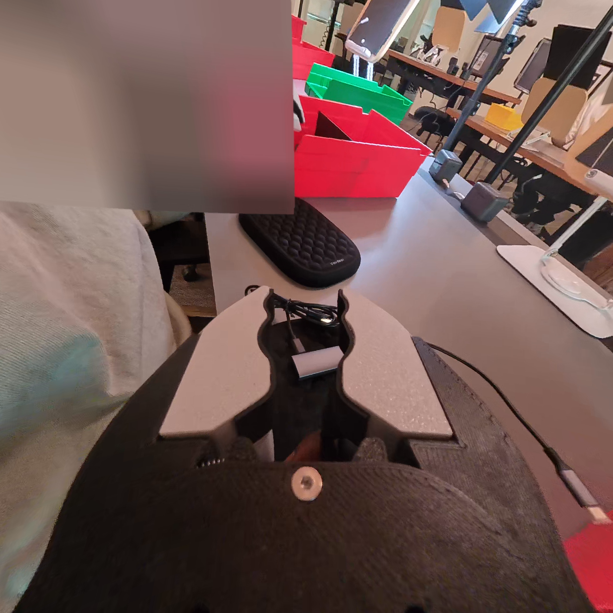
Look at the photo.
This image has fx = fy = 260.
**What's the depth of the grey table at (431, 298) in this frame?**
37.0 cm

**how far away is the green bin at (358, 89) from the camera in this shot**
75.0 cm

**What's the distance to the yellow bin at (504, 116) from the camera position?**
183.1 cm

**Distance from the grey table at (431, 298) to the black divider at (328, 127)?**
40.8 cm

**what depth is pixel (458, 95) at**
207.5 cm

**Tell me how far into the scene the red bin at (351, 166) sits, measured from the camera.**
44.4 cm

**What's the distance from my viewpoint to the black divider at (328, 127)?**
52.5 cm

